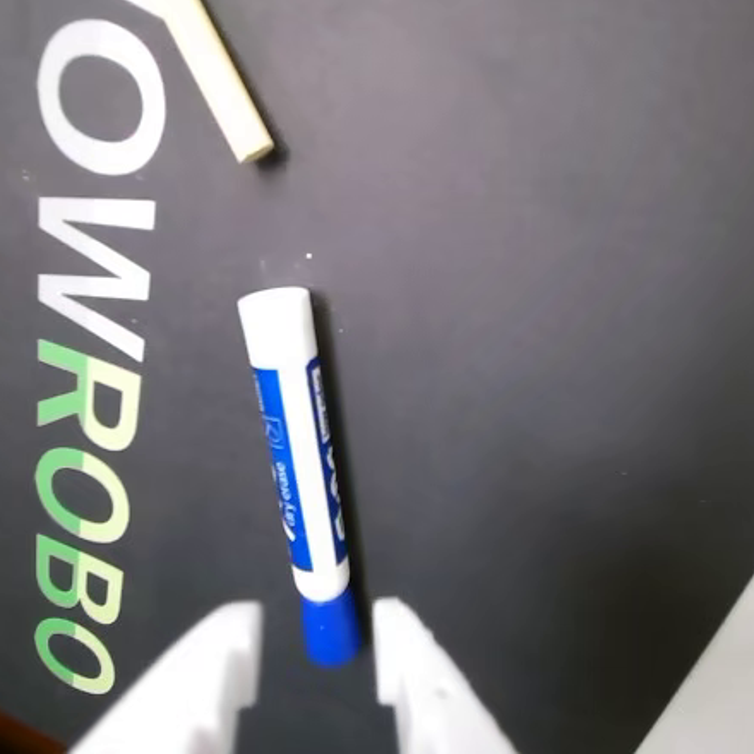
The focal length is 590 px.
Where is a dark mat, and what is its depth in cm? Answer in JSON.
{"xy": [564, 275], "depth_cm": 13.9}
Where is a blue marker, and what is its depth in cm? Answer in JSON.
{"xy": [293, 454], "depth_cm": 15.7}
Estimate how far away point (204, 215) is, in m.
0.159
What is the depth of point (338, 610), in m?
0.175
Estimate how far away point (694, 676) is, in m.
0.164
